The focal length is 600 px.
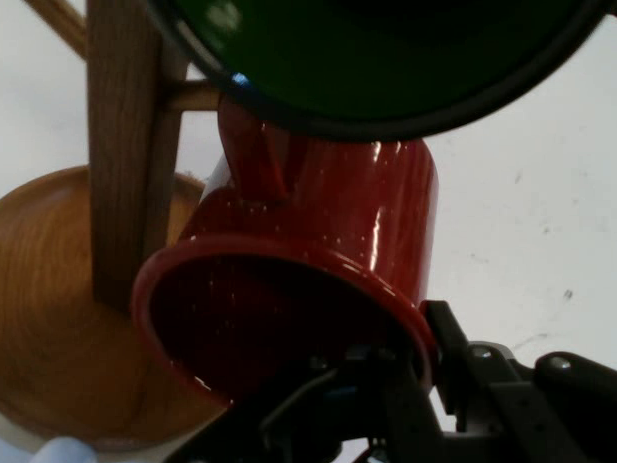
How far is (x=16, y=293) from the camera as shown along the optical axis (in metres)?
0.261

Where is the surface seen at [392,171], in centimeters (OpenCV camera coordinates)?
(2.5, -1.8, 17.7)

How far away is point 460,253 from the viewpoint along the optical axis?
1.207 feet

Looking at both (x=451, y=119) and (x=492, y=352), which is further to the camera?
(x=492, y=352)

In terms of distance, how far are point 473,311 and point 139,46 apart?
247 mm

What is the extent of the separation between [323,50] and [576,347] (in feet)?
0.943

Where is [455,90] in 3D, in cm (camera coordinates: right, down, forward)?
(2.9, -2.8, 11.9)

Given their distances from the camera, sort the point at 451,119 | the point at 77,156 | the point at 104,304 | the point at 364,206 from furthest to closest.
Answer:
the point at 77,156 → the point at 104,304 → the point at 364,206 → the point at 451,119

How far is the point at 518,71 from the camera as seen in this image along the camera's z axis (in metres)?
0.114

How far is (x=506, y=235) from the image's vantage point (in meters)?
0.387

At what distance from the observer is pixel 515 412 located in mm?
108

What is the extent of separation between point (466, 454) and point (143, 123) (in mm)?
129

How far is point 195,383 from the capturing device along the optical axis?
0.653 feet

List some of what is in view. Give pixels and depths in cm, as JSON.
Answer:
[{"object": "red mug", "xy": [327, 223], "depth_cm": 15.3}, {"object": "wooden mug rack", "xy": [126, 142], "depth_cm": 18.8}, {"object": "green mug", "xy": [387, 52], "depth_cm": 12.4}]

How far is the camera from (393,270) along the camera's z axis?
158 millimetres

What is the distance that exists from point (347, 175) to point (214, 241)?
0.135 ft

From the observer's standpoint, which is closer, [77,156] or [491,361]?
[491,361]

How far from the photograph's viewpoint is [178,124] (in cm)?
18.6
